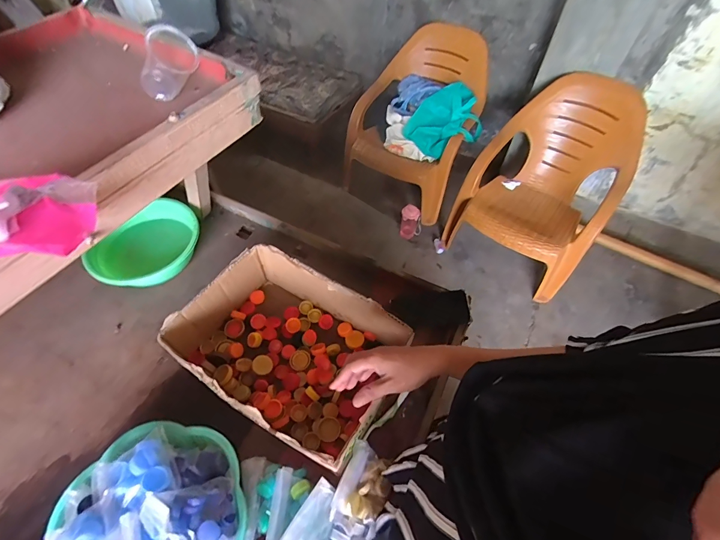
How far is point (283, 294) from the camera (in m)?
0.597
